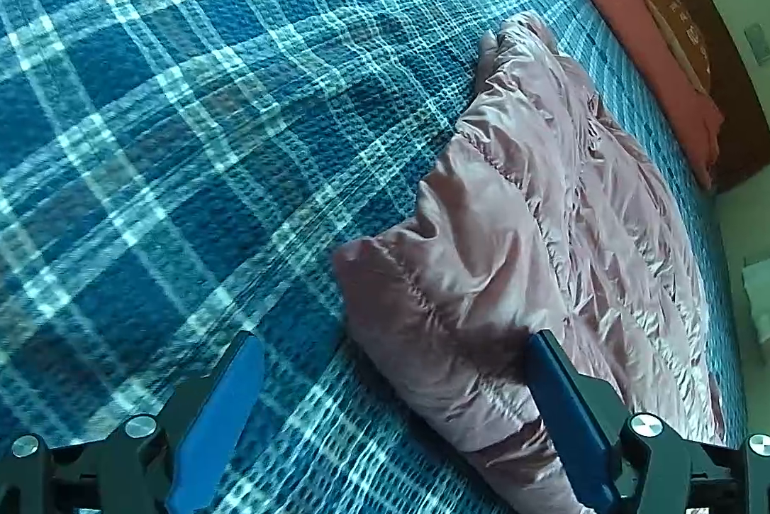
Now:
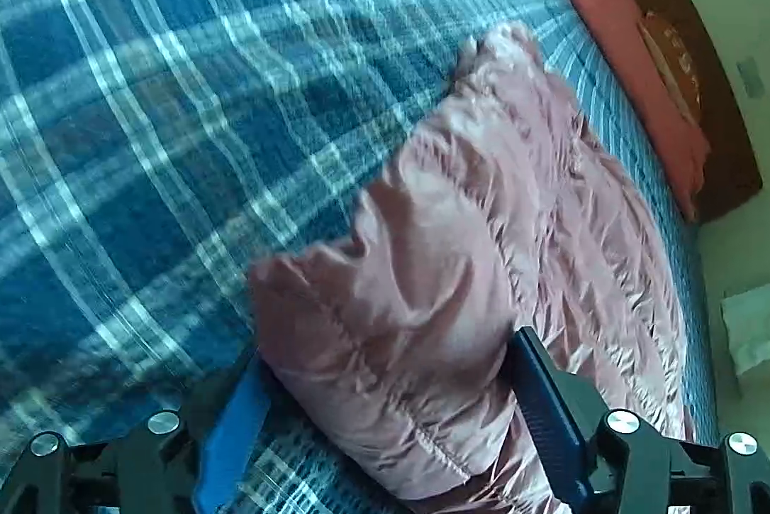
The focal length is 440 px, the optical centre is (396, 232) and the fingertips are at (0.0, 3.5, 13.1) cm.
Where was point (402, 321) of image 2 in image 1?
[467, 286]
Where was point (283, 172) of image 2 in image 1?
[339, 167]
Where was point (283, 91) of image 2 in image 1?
[332, 94]
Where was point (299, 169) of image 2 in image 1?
[352, 164]
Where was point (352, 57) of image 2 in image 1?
[387, 58]
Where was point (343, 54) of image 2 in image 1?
[379, 56]
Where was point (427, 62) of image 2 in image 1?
[452, 57]
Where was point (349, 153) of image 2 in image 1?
[392, 147]
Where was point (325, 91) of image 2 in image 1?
[368, 91]
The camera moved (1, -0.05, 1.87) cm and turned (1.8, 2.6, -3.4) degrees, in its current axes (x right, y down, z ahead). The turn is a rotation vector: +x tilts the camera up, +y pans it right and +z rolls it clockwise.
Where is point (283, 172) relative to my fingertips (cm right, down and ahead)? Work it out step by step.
In image 1: (339, 167)
Lens distortion: small
Without the rotation = (339, 167) rotated by (-1.8, -2.6, 3.4) degrees = (322, 177)
Parallax in x = 322 − 283 = 39 px
Pixels from centre = 322 − 396 = -74 px
Depth = (focal length × move right − pixels from centre × move ahead) ÷ parallax = (440 × 1 − (-74) × 1.87) ÷ 39 = (440 − (-138.38)) ÷ 39 = 578.38 ÷ 39 = 14.8 cm
Right of the camera = (x − centre x) × depth ÷ focal length = (283 − 396) × 14.8 ÷ 440 = -3.8 cm
Down from the camera = (y − centre y) × depth ÷ focal length = (172 − 232) × 14.8 ÷ 440 = -2.0 cm
From the fingertips = (right, down, depth) − fingertips = (-3.8, -2.0, 14.8) − (0.0, 3.5, 13.1) = (-3.8, -5.5, 1.7) cm
Between the fingers? no
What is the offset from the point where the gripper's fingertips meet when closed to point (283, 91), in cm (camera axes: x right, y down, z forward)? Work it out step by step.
In image 1: (332, 94)
Lens distortion: too large to triangulate
Depth by eye ≈ 14.9 cm
Right of the camera ≈ -4.1 cm
Down from the camera ≈ -5.0 cm
From the fingertips = (right, down, depth) − fingertips = (-4.1, -5.0, 14.9) − (0.0, 3.5, 13.1) = (-4.1, -8.5, 1.8) cm
Between the fingers? no
